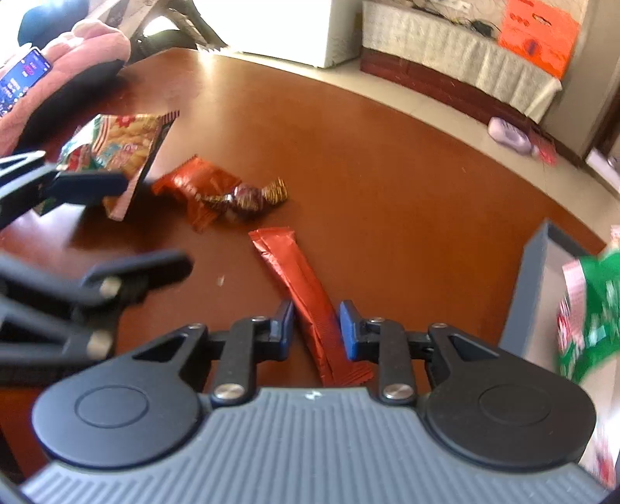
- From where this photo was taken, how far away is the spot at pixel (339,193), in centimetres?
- 23.9 centimetres
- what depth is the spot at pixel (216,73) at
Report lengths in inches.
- 15.8 inches
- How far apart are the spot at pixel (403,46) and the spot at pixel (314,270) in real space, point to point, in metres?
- 1.760 metres
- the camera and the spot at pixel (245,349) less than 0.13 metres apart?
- yes
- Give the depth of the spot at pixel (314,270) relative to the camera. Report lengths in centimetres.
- 19.1 centimetres
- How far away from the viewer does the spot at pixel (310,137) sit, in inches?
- 11.3 inches
